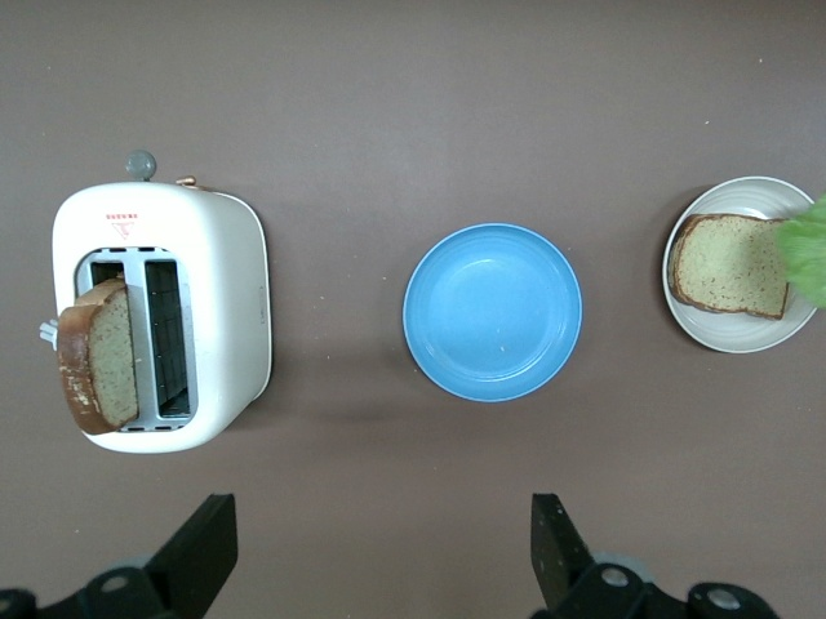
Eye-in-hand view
Per the wrist feed, pointing the jaws at the slice at (96, 355) needs a move up.
Before approaching the toaster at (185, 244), the arm must first move 17 centimeters to the left and 10 centimeters up.
In the pointing direction, the distance still to close between the jaws and the slice at (96, 355) is 19 centimeters.
In this image, the slice at (96, 355) sits on the gripper's left.
In the camera picture, the vertical way to aim at the blue plate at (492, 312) is up.
To be level with the toaster, the gripper must still advance 23 centimeters.
Along where the gripper points, the separation between its tips and the blue plate is 41 centimeters.
